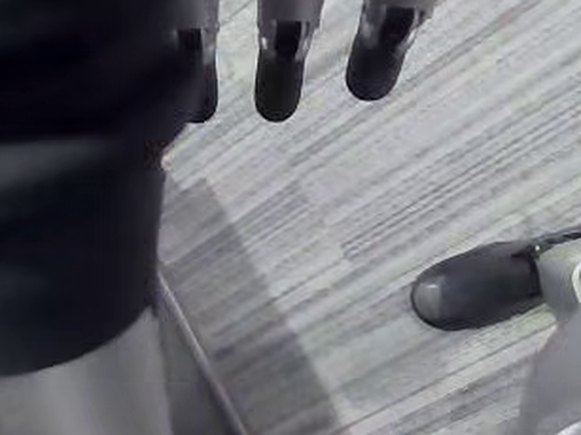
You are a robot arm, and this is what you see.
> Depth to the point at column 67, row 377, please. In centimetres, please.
5.9
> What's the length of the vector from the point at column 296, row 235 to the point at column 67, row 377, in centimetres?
57.4
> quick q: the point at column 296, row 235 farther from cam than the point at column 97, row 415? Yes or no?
yes
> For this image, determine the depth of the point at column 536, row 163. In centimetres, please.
58.8
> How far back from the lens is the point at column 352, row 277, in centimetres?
61.4
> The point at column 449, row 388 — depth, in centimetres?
58.2
